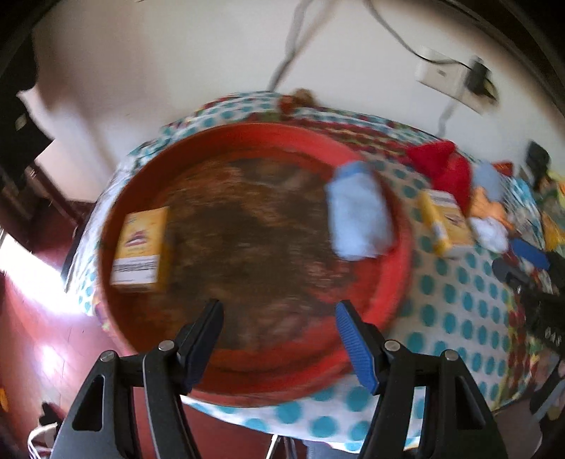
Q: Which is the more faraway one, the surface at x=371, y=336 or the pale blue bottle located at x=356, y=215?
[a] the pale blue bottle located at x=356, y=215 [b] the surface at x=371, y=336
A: [a]
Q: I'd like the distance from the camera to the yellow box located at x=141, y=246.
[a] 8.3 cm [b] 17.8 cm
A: [b]
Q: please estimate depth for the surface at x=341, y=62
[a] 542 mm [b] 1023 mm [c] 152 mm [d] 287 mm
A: [d]
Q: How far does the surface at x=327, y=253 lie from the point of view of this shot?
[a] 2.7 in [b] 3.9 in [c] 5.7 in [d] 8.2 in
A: [d]
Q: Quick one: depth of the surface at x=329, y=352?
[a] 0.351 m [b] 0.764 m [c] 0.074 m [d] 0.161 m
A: [d]
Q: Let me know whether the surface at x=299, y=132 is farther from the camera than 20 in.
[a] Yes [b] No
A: [b]
